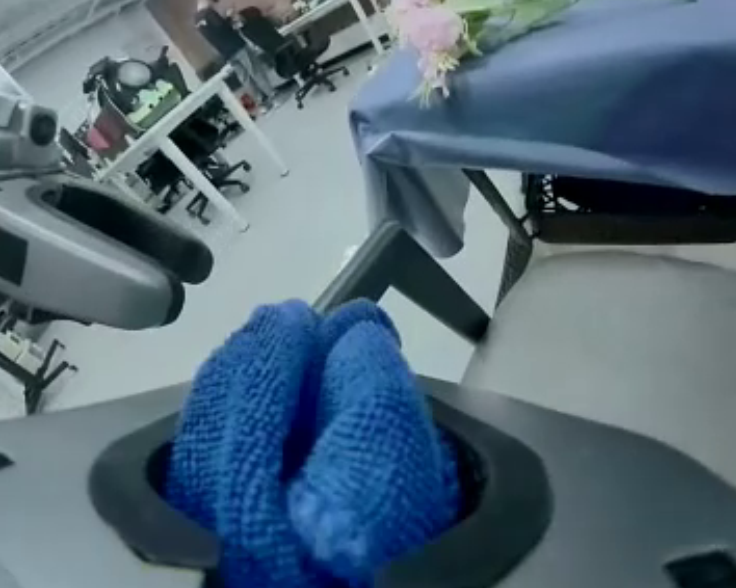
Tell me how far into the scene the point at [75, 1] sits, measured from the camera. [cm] I'd say 178.9 cm.
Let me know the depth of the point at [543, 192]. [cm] That's 50.8 cm.
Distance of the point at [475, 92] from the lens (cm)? It's 21.0 cm away.
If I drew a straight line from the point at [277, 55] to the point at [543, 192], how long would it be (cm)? 336.1 cm or so.
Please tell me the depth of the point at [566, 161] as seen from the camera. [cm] That's 21.2 cm.
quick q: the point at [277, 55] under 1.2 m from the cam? No.
